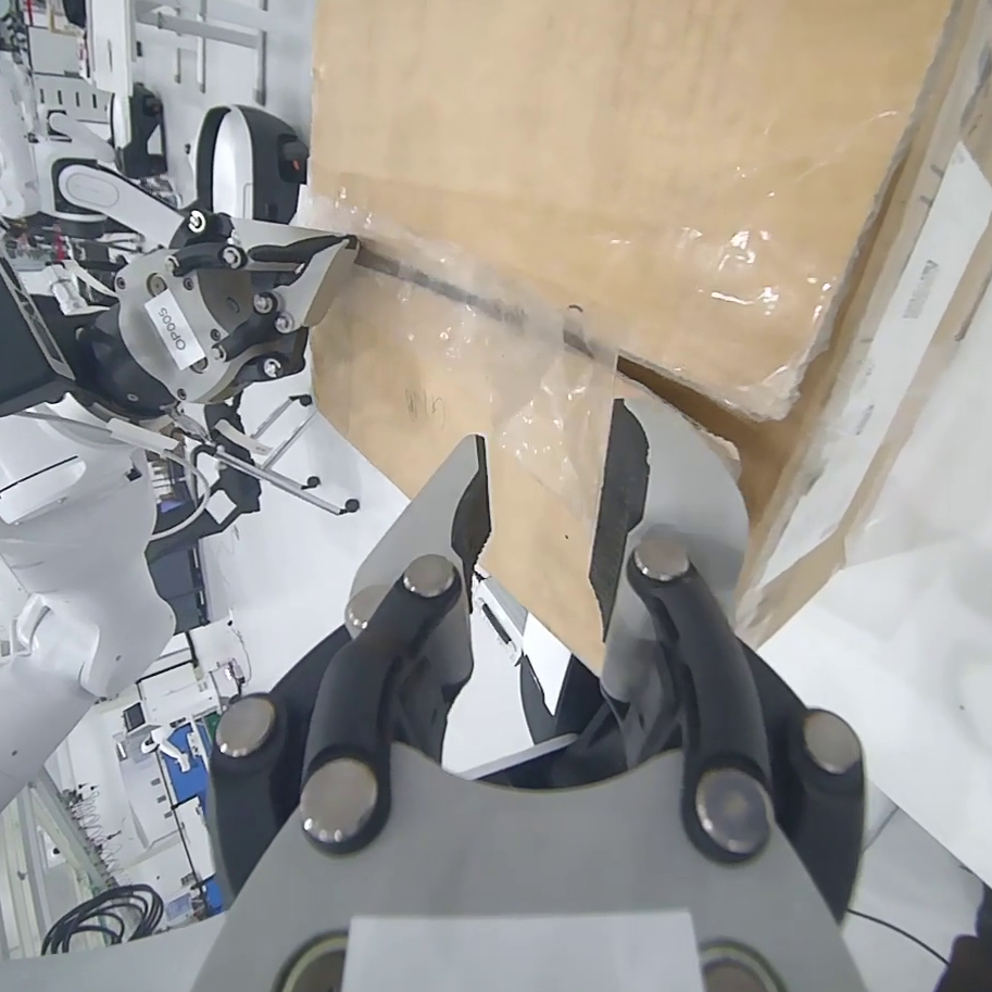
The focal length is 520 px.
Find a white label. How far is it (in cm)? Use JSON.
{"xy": [962, 210], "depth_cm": 12.7}
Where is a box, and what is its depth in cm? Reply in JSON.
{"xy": [551, 95], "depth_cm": 15.0}
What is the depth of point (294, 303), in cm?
24.2
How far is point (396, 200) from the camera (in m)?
0.224
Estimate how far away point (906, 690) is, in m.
0.262
